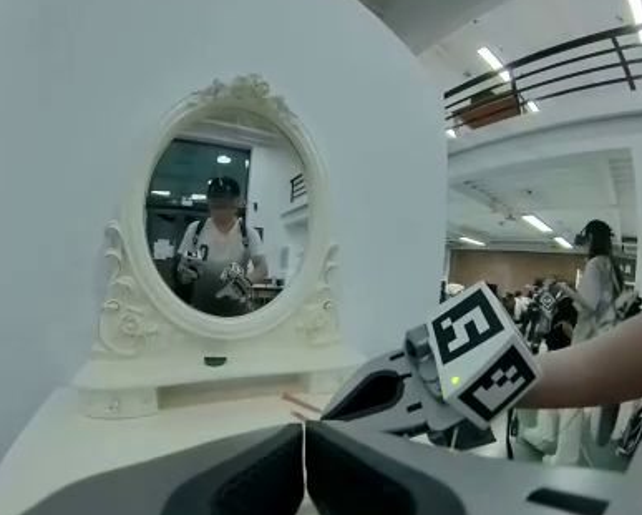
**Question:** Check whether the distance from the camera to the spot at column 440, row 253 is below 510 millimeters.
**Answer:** nope

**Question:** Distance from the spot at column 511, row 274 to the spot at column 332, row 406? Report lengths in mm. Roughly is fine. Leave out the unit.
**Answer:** 5641

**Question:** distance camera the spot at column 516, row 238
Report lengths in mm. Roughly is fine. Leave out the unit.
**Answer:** 4378

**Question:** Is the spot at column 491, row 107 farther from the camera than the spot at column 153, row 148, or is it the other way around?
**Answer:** spot at column 491, row 107

